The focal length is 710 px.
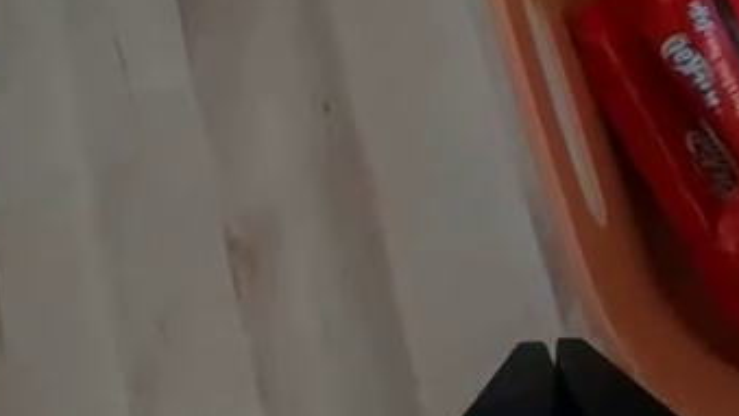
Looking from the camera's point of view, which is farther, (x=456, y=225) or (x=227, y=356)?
(x=227, y=356)

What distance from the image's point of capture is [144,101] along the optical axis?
0.245 m

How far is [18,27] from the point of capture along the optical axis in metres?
0.277

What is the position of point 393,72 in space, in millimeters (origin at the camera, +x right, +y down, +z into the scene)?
(8, -39, 207)

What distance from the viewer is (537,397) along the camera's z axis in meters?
0.079

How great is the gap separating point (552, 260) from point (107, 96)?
16.1cm

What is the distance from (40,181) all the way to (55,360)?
0.062 m

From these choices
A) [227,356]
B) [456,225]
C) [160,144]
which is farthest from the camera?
[160,144]

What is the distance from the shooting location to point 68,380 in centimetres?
24.1

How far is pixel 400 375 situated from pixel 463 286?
30 mm

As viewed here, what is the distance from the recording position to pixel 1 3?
282 mm

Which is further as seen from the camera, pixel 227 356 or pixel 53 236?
pixel 53 236

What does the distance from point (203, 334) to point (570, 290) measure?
0.112 m

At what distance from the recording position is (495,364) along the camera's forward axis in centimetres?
18.0

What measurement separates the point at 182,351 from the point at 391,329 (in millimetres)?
70

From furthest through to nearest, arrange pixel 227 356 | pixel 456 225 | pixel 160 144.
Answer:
pixel 160 144, pixel 227 356, pixel 456 225

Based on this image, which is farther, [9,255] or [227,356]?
[9,255]

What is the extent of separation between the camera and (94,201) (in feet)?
0.813

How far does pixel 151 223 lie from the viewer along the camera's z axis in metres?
0.236

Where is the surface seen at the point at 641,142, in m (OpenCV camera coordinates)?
(0.056, -0.013, 0.140)

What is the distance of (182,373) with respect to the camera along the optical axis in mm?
222

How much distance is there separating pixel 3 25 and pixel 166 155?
0.309ft

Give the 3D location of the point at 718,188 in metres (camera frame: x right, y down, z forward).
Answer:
(0.067, -0.004, 0.129)
